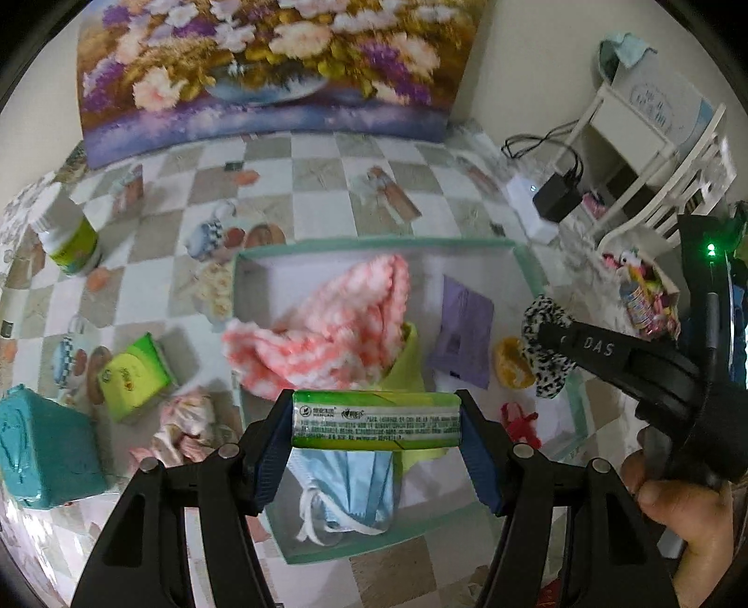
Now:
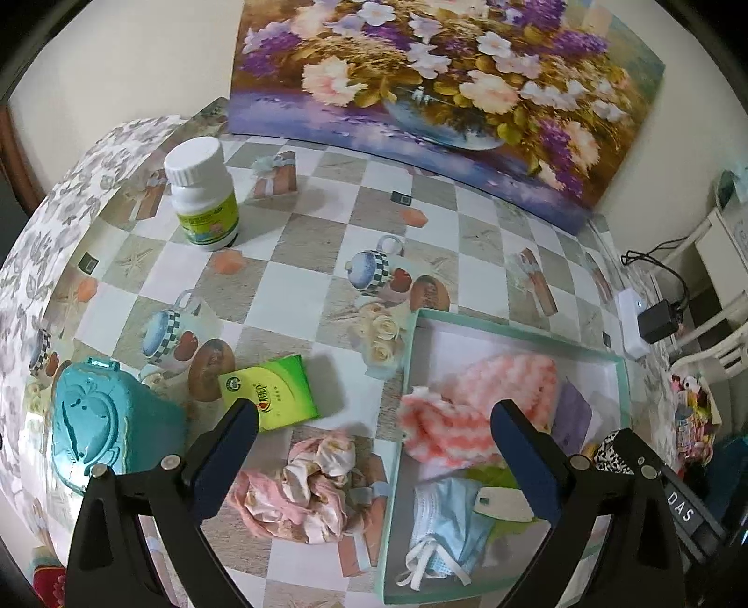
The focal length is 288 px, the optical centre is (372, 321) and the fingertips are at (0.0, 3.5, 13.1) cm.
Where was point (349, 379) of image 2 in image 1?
[199, 341]
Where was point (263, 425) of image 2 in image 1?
[131, 403]
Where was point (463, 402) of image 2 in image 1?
[301, 328]
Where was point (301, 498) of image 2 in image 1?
[173, 462]
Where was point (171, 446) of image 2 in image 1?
[83, 448]
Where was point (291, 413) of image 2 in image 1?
[149, 385]
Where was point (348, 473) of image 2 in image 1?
[212, 429]
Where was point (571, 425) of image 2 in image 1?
[458, 324]
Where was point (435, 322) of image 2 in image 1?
[263, 260]
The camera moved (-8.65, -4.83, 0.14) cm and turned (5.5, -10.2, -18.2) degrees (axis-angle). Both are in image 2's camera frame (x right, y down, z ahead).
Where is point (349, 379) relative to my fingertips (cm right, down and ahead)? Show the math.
Same point in image 1: (199, 341)
Lens distortion: too large to triangulate
Estimated depth ≈ 22.4 cm
Right of the camera = (x − centre x) × depth ÷ focal length = (349 − 372) × 22.4 ÷ 288 = -1.8 cm
Down from the camera = (y − centre y) × depth ÷ focal length = (379 − 321) × 22.4 ÷ 288 = 4.5 cm
From the fingertips = (right, down, depth) − fingertips = (-1.8, 4.5, 22.4) − (0.0, 3.5, 13.1) = (-1.8, 1.0, 9.3) cm
If I closed now, would that point be between the fingertips? no
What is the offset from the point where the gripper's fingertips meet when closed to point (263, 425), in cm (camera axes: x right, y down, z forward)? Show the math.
Same point in image 1: (131, 403)
Lens distortion: too large to triangulate
Estimated depth ≈ 17.4 cm
Right of the camera ≈ -7.3 cm
Down from the camera ≈ 7.0 cm
From the fingertips = (right, down, depth) − fingertips = (-7.3, 7.0, 17.4) − (0.0, 3.5, 13.1) = (-7.3, 3.5, 4.3) cm
If I closed now, would that point be between the fingertips? no
